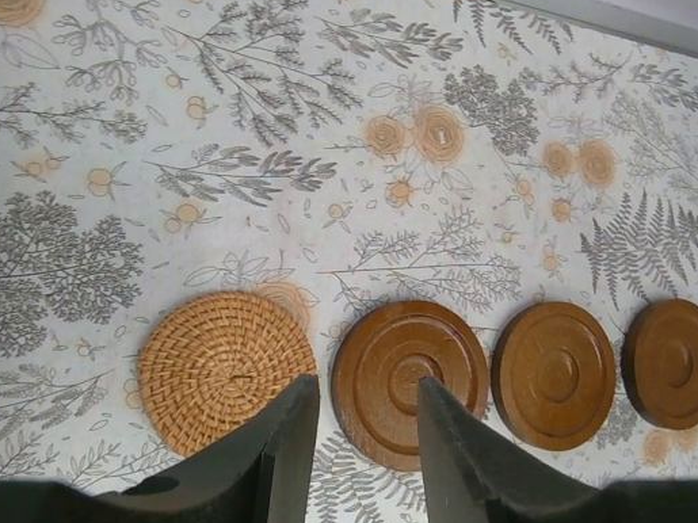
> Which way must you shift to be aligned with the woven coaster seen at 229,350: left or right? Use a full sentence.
In the photo, the woven coaster seen at 229,350 is found to the left of the gripper.
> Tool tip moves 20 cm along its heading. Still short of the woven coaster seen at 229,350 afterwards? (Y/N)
N.
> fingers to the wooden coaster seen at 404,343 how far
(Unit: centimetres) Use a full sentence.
From the fingertips, the distance to the wooden coaster seen at 404,343 comes to 18.9 cm.
